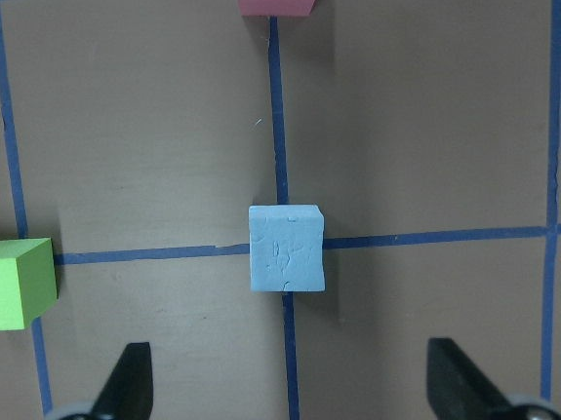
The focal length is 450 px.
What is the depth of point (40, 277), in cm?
39.7
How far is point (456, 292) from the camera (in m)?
0.42
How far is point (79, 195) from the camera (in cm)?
41.5
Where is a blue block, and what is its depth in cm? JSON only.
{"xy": [286, 232], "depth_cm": 35.3}
